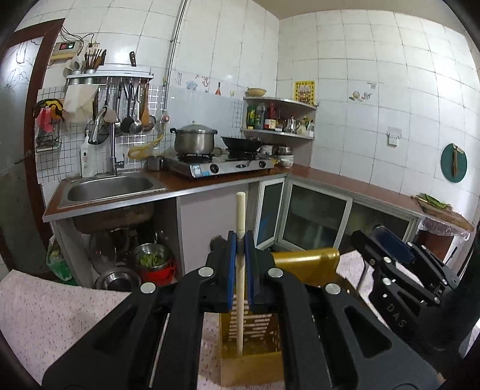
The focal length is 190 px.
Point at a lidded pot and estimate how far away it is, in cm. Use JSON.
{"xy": [193, 139], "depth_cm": 99.6}
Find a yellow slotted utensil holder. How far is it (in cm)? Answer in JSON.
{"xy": [250, 327], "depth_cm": 19.1}
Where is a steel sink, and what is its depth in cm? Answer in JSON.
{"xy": [111, 187], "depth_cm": 81.6}
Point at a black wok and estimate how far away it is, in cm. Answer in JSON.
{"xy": [243, 144], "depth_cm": 129.0}
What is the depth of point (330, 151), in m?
1.656
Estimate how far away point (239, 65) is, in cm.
148.6
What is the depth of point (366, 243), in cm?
13.2
